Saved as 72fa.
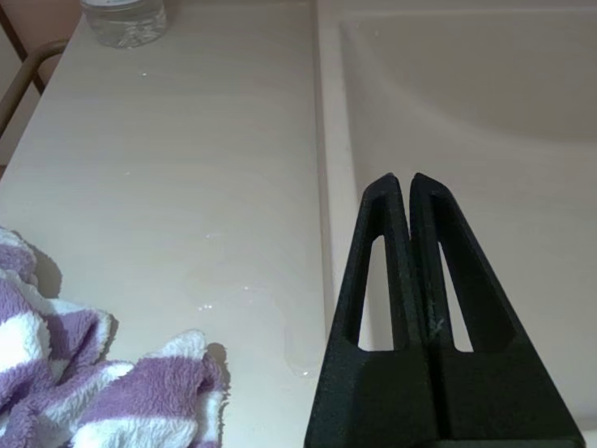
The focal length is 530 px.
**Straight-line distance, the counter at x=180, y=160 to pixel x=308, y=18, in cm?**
20.8 cm

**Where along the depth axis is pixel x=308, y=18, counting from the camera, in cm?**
Roughly 48.8 cm from the viewpoint.

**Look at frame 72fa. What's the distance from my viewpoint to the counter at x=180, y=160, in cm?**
Estimated at 37.3 cm.

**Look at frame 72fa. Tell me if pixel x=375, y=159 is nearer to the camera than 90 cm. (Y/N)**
Y

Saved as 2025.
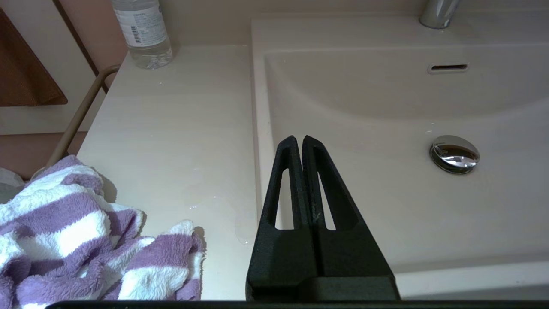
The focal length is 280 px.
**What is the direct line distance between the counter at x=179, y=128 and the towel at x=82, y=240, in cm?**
It's about 17.9 cm.

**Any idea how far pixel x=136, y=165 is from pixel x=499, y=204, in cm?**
About 46.3 cm apart.

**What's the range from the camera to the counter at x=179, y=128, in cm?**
About 36.0 cm from the camera.

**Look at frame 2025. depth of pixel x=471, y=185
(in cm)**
39.1 cm, roughly.

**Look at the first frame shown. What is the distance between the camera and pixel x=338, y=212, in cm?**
It's roughly 26.1 cm from the lens.

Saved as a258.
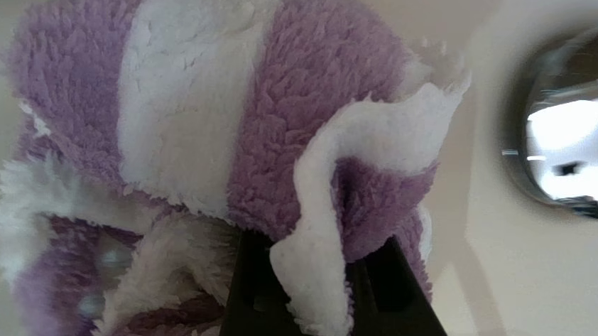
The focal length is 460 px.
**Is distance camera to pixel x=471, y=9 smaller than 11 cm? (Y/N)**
N

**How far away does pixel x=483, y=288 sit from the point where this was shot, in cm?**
It's roughly 18.7 cm from the lens.

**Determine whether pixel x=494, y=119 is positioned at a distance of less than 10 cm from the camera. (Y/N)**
N

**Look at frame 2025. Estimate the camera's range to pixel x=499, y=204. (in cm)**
It's roughly 36.8 cm from the lens.

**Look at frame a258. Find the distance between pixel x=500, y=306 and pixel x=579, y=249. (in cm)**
Best guess: 4.0 cm.

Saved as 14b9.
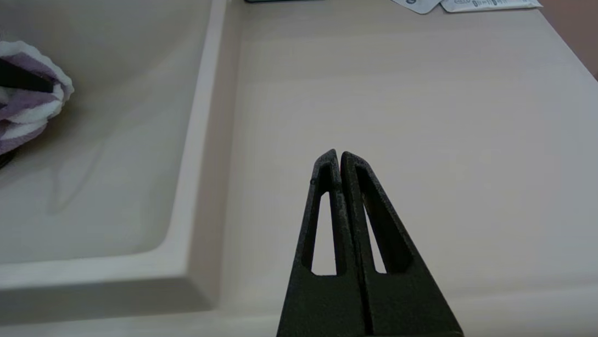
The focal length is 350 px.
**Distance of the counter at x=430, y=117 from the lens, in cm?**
33.5 cm from the camera.

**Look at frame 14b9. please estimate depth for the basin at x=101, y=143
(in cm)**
It's roughly 40.1 cm from the lens.

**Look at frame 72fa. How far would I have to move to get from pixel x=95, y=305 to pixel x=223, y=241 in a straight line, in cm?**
I'd say 7.7 cm.

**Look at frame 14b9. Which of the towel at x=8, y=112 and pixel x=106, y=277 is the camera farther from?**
The more distant is the towel at x=8, y=112.

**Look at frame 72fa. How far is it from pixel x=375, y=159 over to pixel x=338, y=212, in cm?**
About 14.2 cm, straight-line.

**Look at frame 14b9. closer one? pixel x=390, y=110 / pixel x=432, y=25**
Pixel x=390, y=110, it seems.

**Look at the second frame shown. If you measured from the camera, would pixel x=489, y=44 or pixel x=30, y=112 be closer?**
pixel x=489, y=44

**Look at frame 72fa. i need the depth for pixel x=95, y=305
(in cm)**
Its depth is about 29.9 cm.

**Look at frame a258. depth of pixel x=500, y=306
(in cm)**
Maybe 18.9 cm.

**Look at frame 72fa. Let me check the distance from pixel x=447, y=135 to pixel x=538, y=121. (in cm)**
It comes to 8.3 cm.

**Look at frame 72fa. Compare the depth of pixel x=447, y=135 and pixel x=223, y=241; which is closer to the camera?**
That would be pixel x=223, y=241.

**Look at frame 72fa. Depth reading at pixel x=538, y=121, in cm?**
43.9 cm or so.

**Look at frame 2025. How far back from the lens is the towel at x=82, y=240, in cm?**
Roughly 21.6 cm.

